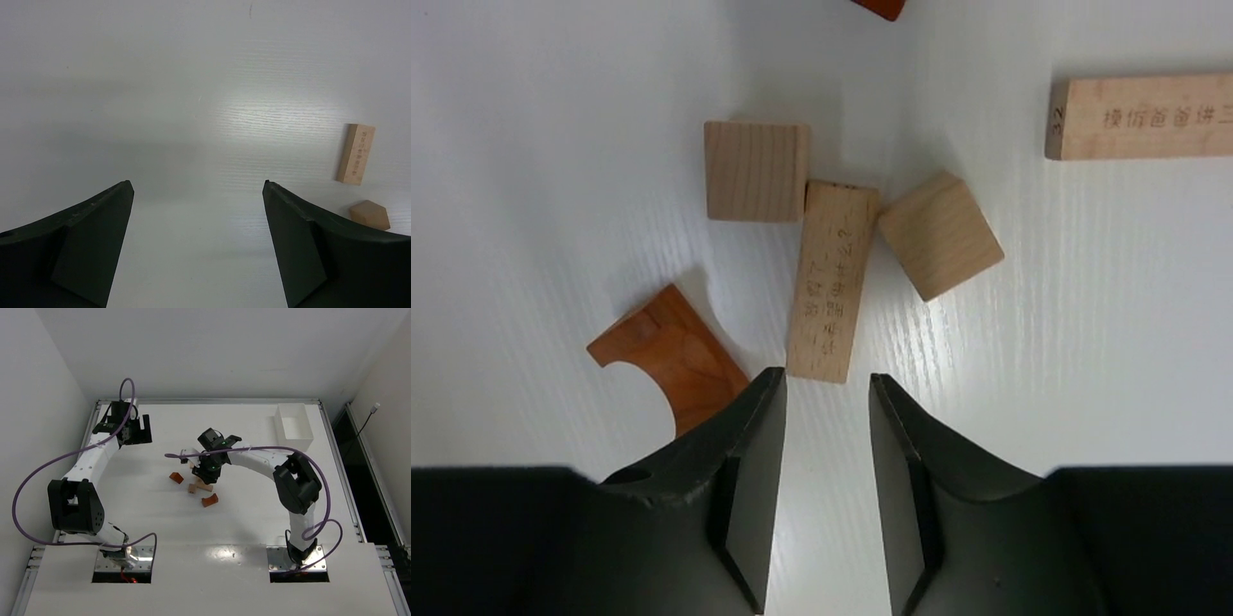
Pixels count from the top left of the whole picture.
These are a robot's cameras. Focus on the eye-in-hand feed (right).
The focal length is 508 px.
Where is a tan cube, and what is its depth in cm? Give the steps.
Position in the image: (756, 170)
Opposite edges: (753, 221), (757, 122)
Size in the image = √((757 - 753)² + (221 - 122)²) = 99 px
Actual size ≈ 3.0 cm
Distance = focal length · actual size / size in the image = 508 · 3.0 / 99 = 15.4 cm
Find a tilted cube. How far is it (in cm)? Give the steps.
Position in the image: (941, 236)
Opposite edges: (896, 259), (980, 211)
Size in the image = √((980 - 896)² + (259 - 211)²) = 97 px
Actual size ≈ 3.0 cm
Distance = focal length · actual size / size in the image = 508 · 3.0 / 97 = 15.7 cm
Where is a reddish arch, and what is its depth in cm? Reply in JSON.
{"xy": [672, 357], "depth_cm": 20.1}
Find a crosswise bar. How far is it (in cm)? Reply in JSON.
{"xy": [1136, 115], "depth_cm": 15.8}
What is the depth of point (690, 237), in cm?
19.5
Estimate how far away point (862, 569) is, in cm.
25.0
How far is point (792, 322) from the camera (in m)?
0.191
